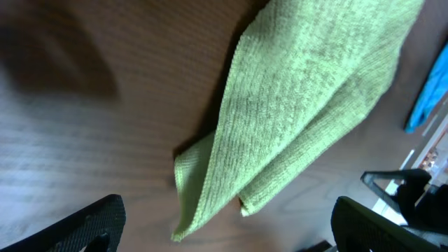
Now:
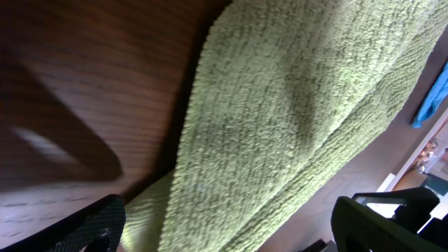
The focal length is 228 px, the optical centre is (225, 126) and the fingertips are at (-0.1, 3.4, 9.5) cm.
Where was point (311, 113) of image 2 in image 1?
[305, 93]
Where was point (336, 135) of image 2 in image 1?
[326, 116]
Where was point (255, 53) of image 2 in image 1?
[267, 52]
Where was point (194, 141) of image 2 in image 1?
[229, 107]
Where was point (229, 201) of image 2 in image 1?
[251, 148]
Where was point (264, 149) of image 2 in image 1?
[274, 116]
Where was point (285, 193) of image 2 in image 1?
[289, 157]
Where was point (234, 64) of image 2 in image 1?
[255, 59]
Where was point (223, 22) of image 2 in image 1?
[248, 32]
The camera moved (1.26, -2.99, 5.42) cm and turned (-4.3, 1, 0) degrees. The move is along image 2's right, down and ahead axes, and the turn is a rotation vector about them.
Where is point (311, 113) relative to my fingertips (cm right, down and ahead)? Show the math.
In image 1: (305, 93)
Lens distortion: small
With the camera's turn undone = (305, 93) rotated by (4.3, -1, 0) degrees = (302, 76)
Parallax in y = 76 - 113 = -37 px
Pixels from centre = 76 - 126 = -50 px
Depth = (focal length * move down - pixels from centre * move ahead) / parallax = (228 * (-2.99) - (-50) * 5.42) / (-37) = (-681.72 - (-271)) / (-37) = -410.72 / (-37) = 11.1 cm
Right of the camera = (x - centre x) * depth / focal length = (311 - 225) * 11.1 / 228 = 4.2 cm
Down from the camera = (y - centre y) * depth / focal length = (113 - 126) * 11.1 / 228 = -0.6 cm
From the fingertips = (right, down, depth) - fingertips = (4.2, -0.6, 11.1) - (-0.1, 3.4, 9.5) = (4.3, -4.0, 1.6) cm
Would the fingertips close on that exact spot? no
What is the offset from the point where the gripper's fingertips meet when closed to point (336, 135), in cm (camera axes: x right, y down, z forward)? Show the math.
In image 1: (326, 116)
Lens distortion: small
With the camera's turn undone = (326, 116) rotated by (4.3, -1, 0) degrees = (322, 99)
Parallax in y = 99 - 135 = -36 px
Pixels from centre = 99 - 126 = -27 px
Depth = (focal length * move down - pixels from centre * move ahead) / parallax = (228 * (-2.99) - (-27) * 5.42) / (-36) = (-681.72 - (-146.34)) / (-36) = -535.38 / (-36) = 14.9 cm
Right of the camera = (x - centre x) * depth / focal length = (336 - 225) * 14.9 / 228 = 7.3 cm
Down from the camera = (y - centre y) * depth / focal length = (135 - 126) * 14.9 / 228 = 0.6 cm
From the fingertips = (right, down, depth) - fingertips = (7.3, 0.6, 14.9) - (-0.1, 3.4, 9.5) = (7.4, -2.8, 5.4) cm
Would the fingertips close on that exact spot? no
